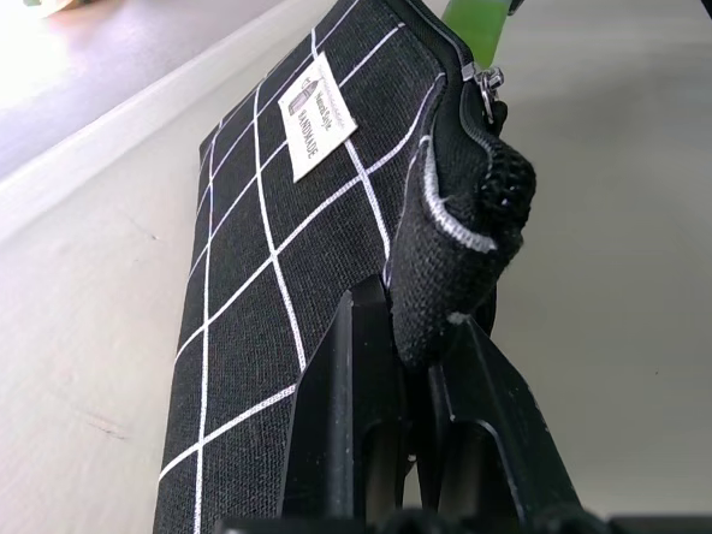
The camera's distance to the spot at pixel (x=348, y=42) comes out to 0.159 meters.
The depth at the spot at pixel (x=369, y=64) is 0.143 meters.
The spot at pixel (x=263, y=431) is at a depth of 0.118 meters.
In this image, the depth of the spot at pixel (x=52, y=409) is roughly 0.166 meters.
